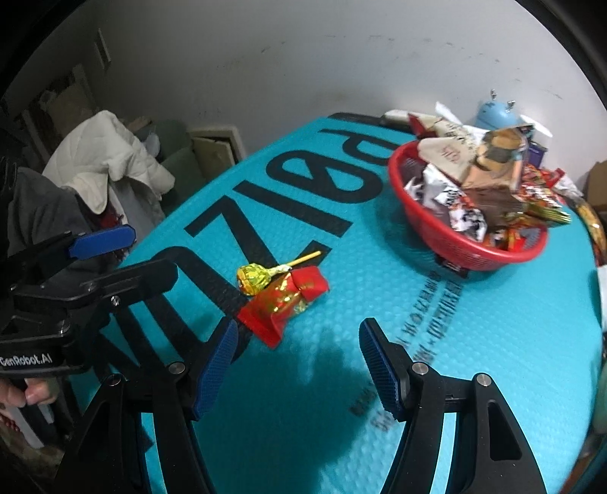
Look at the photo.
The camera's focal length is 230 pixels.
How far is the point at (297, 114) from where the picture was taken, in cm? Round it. Roughly 57 cm from the viewpoint.
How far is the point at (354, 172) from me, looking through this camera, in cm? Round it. It's roughly 29 cm from the lens.
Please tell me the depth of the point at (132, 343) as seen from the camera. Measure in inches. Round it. About 7 in from the camera.
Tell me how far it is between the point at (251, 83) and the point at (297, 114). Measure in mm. approx 192 mm
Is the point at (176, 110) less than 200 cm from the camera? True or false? True.
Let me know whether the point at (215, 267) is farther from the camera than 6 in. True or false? True.
